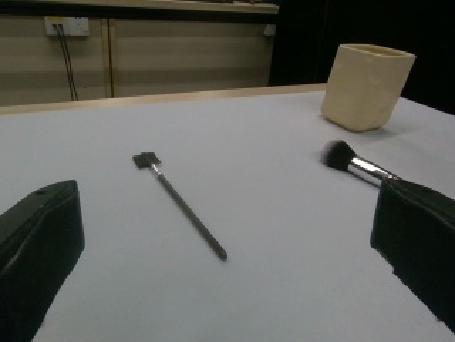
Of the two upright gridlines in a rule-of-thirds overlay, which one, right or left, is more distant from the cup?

left

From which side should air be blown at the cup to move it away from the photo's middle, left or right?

left

